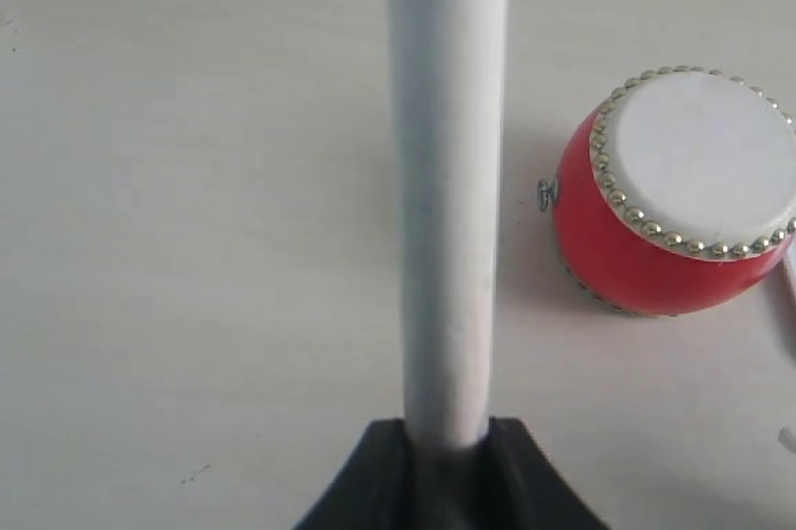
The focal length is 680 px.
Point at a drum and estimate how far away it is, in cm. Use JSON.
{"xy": [678, 194], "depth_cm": 35.3}
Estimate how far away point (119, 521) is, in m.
0.373
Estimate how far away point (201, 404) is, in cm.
40.0
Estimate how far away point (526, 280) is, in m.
0.446
